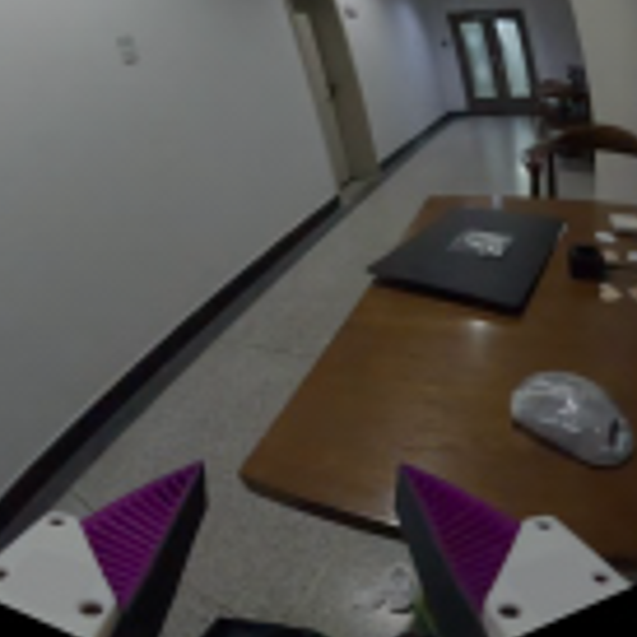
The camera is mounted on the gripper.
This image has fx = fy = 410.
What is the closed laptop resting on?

The brown wooden table.

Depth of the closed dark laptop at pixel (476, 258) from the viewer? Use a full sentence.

The closed dark laptop at pixel (476, 258) is at a depth of 0.56 metres.

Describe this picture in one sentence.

A gripper with purple ridged pads points toward a brown wooden table holding a closed dark laptop and other items, with a pale hallway and doors behind it.

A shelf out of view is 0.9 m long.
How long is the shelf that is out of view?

The shelf is 0.9 m long.

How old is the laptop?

Can't tell from the photo.

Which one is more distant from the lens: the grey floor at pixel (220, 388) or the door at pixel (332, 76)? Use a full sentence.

As for the grey floor at pixel (220, 388) and the door at pixel (332, 76), the farther away is the door.

